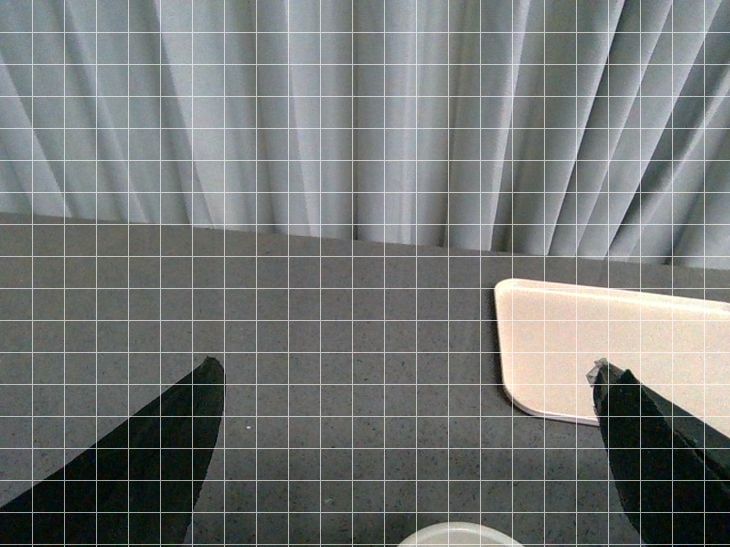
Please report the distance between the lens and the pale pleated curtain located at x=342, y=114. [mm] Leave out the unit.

624

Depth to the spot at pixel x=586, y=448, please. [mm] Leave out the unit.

368

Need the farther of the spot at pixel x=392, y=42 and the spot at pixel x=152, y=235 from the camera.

spot at pixel x=152, y=235

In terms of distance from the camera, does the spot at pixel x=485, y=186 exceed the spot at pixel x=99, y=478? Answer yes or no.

yes

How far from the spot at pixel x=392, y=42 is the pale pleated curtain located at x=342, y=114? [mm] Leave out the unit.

126

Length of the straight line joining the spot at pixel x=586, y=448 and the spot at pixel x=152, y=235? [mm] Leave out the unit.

655

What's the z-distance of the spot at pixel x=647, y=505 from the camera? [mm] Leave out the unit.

83

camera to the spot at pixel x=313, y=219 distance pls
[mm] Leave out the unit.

701

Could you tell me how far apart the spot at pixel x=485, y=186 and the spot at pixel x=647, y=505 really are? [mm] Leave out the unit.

577

